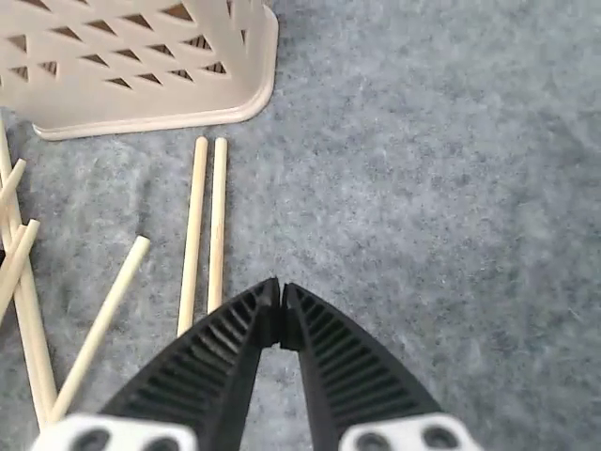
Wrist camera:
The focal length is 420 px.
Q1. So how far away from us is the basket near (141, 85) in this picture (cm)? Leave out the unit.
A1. 19

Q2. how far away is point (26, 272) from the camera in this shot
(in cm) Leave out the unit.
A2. 20

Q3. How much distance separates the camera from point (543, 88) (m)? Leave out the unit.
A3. 0.18

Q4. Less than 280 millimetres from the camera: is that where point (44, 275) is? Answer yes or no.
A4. Yes.

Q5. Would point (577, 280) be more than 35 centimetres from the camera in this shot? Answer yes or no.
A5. No.

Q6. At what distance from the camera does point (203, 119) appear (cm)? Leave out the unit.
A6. 21

